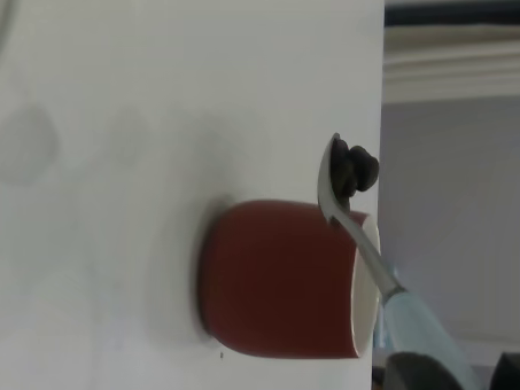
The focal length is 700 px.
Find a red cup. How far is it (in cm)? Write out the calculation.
Pixel: (287, 289)
Opposite edges: (288, 202), (288, 357)
Size in pixels = 357 - 202 = 155 px
True size ~ 8.5 cm
Distance = focal length * true size / size in pixels = 700 * 8.5 / 155 = 38.4 cm
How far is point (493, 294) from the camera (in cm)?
143.2
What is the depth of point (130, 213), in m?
0.328
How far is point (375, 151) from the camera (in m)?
0.872
